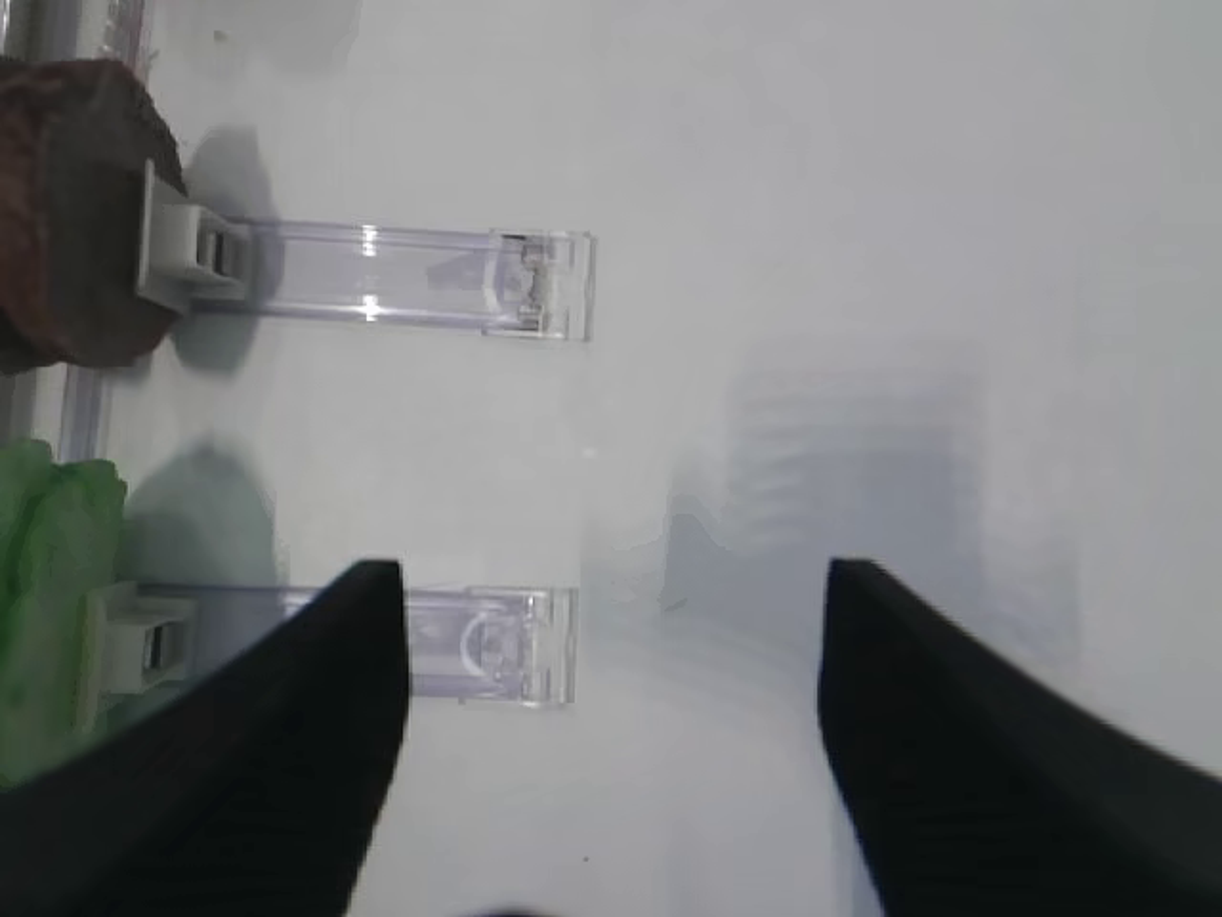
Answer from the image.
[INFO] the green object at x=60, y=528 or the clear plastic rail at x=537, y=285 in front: the green object
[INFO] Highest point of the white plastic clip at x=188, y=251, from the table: 1.8 inches
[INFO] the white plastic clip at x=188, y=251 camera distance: 11.3 inches
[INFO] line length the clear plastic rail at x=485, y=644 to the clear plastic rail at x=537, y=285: 5.0 inches
